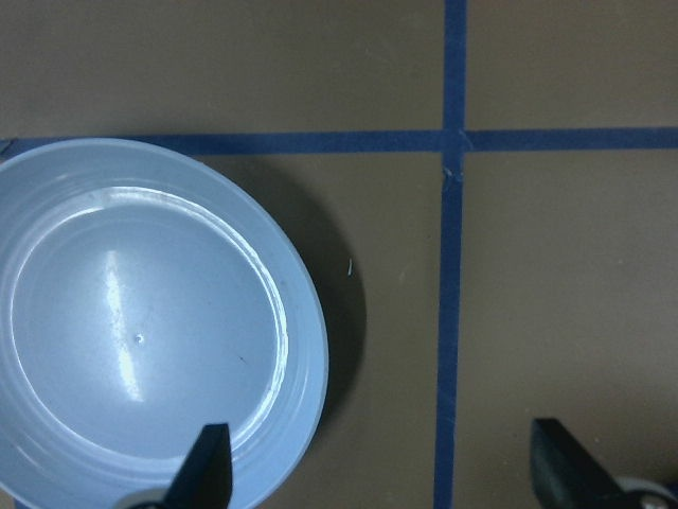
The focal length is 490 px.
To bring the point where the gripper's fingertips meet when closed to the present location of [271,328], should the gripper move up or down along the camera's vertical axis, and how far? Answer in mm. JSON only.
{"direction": "up", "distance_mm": 21}

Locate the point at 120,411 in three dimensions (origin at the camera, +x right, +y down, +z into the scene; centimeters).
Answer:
(-11.6, 8.3, 25.9)

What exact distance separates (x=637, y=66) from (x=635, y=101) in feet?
0.049

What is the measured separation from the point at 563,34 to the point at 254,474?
254mm

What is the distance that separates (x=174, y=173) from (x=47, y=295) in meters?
0.097

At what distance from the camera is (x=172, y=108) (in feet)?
0.767

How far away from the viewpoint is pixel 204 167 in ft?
0.704

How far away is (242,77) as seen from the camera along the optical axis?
9.00 inches

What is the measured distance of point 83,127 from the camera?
0.782 feet

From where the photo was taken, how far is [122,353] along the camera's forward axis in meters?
0.253

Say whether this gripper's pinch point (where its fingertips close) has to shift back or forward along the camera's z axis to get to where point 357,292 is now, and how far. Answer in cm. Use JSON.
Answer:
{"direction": "forward", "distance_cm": 8.4}

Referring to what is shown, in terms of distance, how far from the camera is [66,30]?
0.754 feet

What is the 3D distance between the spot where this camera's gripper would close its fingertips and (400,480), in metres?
0.121

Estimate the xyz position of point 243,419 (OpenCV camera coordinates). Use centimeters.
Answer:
(-5.1, 8.5, 25.4)

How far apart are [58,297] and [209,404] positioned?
3.67 inches

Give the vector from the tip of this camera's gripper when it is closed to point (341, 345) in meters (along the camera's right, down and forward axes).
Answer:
(-0.012, -0.012, 0.090)

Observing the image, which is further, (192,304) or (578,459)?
(192,304)

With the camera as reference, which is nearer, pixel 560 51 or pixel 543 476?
pixel 543 476

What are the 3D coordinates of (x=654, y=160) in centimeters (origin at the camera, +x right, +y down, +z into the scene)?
(14.2, -4.3, 22.3)

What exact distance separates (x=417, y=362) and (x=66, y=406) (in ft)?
0.611

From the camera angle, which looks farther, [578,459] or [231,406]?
[231,406]

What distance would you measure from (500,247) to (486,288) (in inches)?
0.83

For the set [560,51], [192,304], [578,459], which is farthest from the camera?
[192,304]

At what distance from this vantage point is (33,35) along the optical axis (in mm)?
231

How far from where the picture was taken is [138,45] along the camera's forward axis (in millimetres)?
229

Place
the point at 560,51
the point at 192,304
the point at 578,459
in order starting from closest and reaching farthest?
the point at 578,459, the point at 560,51, the point at 192,304

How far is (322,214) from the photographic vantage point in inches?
9.38
